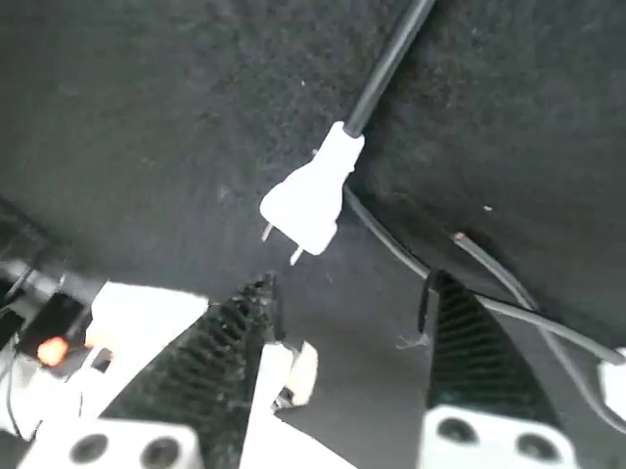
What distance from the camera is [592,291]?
0.480 feet

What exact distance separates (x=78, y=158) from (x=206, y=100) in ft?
0.200

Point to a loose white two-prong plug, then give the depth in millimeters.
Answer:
(308, 200), 133 millimeters

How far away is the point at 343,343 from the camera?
0.205 m

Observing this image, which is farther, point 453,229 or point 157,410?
point 453,229

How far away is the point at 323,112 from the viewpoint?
123 millimetres

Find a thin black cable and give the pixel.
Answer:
(528, 317)

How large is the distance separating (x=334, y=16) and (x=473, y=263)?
9.1 cm

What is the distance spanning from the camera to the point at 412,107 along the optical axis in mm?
116

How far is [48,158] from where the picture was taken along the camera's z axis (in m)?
0.161

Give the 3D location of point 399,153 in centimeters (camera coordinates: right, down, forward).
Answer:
(2.6, -2.1, 12.6)

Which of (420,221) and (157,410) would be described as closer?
(157,410)

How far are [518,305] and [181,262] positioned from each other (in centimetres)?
13.2

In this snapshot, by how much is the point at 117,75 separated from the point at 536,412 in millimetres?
133

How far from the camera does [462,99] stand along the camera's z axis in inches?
4.38

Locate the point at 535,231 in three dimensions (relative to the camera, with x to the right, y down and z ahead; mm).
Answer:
(69, 1, 134)

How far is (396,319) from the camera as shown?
18.2 centimetres

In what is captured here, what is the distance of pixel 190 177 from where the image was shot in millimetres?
152

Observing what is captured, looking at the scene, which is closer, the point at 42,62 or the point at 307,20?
the point at 307,20
